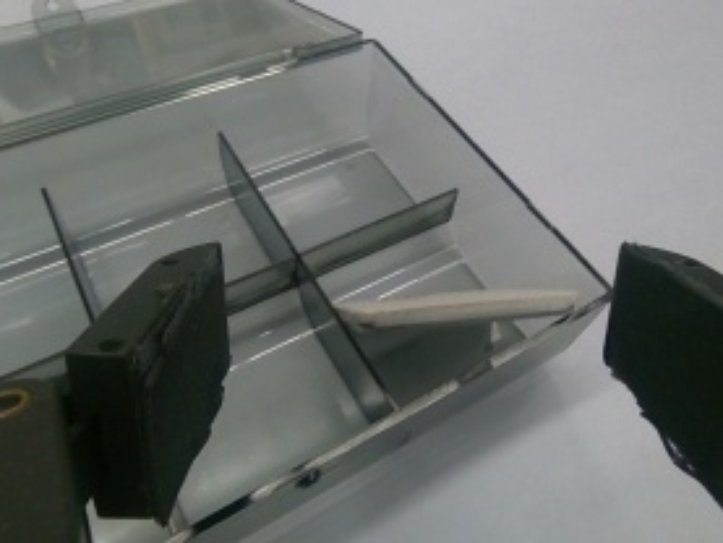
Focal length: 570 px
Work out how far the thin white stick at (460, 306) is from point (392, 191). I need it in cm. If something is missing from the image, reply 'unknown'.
About 9.1 centimeters.
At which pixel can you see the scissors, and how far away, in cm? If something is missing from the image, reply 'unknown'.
unknown
